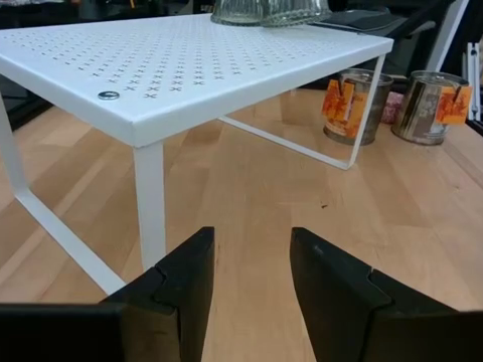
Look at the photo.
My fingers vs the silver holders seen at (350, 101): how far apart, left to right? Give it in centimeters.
right 16.4 cm
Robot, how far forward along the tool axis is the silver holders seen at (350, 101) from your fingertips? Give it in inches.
14.0 in
